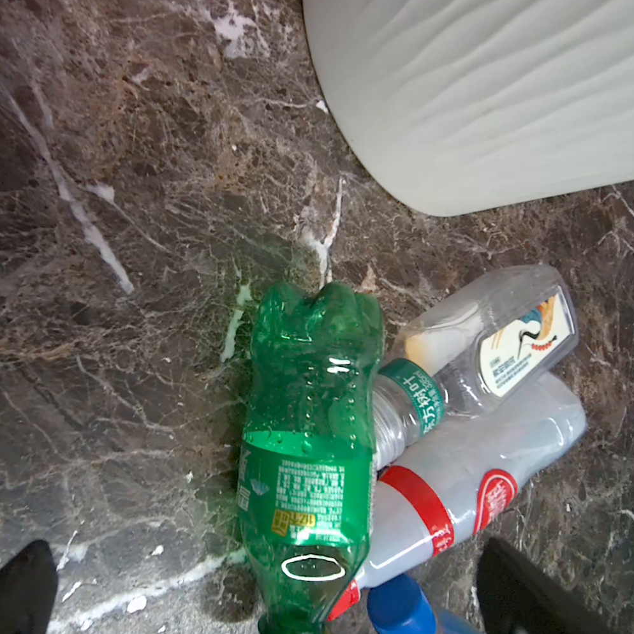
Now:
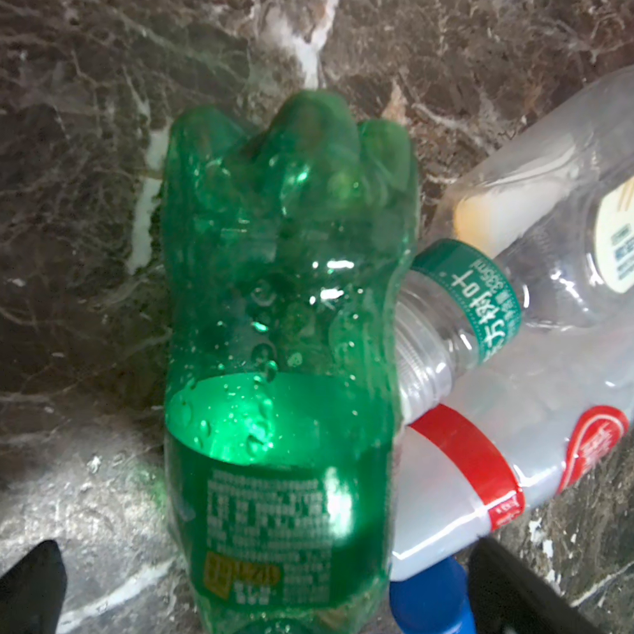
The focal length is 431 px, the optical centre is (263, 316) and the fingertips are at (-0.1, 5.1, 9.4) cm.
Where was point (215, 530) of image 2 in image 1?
[281, 495]
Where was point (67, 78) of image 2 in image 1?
[205, 257]
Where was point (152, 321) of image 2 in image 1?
[230, 390]
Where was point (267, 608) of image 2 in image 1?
[307, 542]
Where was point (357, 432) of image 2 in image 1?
[355, 449]
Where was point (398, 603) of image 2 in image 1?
[373, 607]
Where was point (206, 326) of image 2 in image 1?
[272, 392]
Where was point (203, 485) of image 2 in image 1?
[275, 469]
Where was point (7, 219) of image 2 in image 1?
[168, 325]
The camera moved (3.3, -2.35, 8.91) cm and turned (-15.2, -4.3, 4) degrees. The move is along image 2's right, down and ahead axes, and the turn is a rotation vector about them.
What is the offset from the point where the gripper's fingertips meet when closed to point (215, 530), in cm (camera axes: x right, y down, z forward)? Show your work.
In image 1: (281, 495)
Lens distortion: small
With the camera's turn undone = (281, 495) rotated by (15.2, 4.3, -4) degrees = (319, 370)
Disparity in y = 370 - 530 = -160 px
Pixels from centre = 370 - 316 = 54 px
Depth = (focal length * move down - pixels from centre * move ahead) / disparity = (431 * (-2.35) - 54 * 8.91) / (-160) = (-1012.85 - 481.14) / (-160) = -1493.99 / (-160) = 9.3 cm
Right of the camera ~ -1.0 cm
Down from the camera ~ 4.3 cm
Offset = (right, down, depth) - fingertips = (-1.0, 4.3, 9.3) - (-0.1, 5.1, 9.4) = (-0.9, -0.8, -0.1) cm
Between the fingers? yes
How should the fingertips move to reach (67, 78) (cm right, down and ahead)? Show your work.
In image 1: (205, 257)
Lens distortion: small
With the camera's turn undone = (205, 257) rotated by (15.2, 4.3, -4) degrees = (226, 138)
Disparity in x = 226 - 67 = 159 px
Pixels from centre = 226 - 263 = -37 px
Depth = (focal length * move right - pixels from centre * move ahead) / disparity = (431 * 3.3 - (-37) * 8.91) / 159 = (1422.3 - (-329.67)) / 159 = 1751.97 / 159 = 11.0 cm
Right of the camera ~ -5.0 cm
Down from the camera ~ -5.7 cm
Offset = (right, down, depth) - fingertips = (-5.0, -5.7, 11.0) - (-0.1, 5.1, 9.4) = (-4.9, -10.8, 1.6) cm
Between the fingers? no
